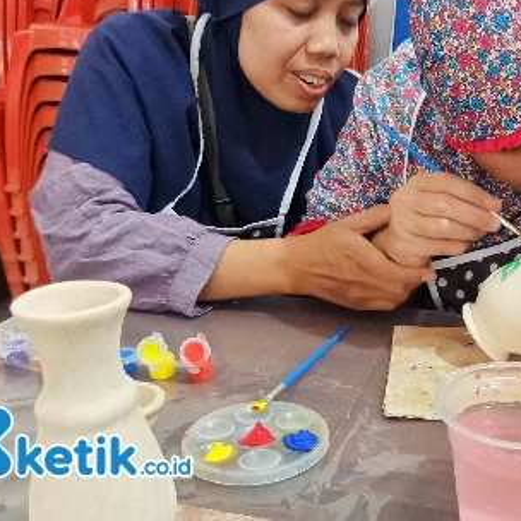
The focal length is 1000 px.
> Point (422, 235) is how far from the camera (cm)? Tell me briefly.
105.9cm from the camera.
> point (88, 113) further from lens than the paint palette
yes
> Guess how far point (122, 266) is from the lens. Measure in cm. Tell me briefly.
Approximately 113.8cm.
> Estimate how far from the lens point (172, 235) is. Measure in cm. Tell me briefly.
Maybe 116.9cm.
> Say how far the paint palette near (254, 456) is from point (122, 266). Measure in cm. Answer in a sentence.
The distance is about 38.5cm.
